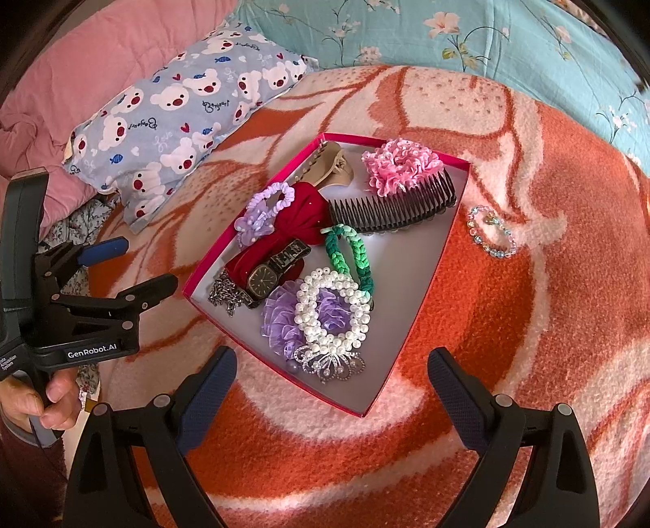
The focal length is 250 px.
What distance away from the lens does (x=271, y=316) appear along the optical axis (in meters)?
0.195

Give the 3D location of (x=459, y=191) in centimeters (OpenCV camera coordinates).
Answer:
(14.2, -9.5, 23.5)

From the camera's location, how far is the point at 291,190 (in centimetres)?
24.0

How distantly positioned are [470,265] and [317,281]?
0.500ft

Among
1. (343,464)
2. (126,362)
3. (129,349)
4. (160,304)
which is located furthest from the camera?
(160,304)

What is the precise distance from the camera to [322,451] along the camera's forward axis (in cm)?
15.8

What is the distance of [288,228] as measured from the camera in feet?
0.828

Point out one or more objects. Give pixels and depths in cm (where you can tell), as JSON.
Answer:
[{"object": "red-walled box", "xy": [387, 318], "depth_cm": 20.1}, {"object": "pink quilt", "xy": [81, 73]}, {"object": "silver chain", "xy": [221, 296]}, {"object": "red velvet bow", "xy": [300, 219], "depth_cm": 25.6}, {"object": "green braided band", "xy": [351, 253]}, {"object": "pearl bracelet", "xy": [331, 319]}]

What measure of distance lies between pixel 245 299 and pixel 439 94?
43.9cm

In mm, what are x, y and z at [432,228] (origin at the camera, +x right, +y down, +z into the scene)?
(100, -49, 227)

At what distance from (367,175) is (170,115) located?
0.374m

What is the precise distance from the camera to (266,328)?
0.192 m

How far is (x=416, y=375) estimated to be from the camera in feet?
0.600

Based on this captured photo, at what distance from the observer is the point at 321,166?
0.276m

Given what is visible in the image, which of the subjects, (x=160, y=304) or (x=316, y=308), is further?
(x=160, y=304)

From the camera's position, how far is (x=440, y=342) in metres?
0.192

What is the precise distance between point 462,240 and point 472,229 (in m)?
0.021

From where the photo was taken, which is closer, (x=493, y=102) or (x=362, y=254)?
(x=362, y=254)
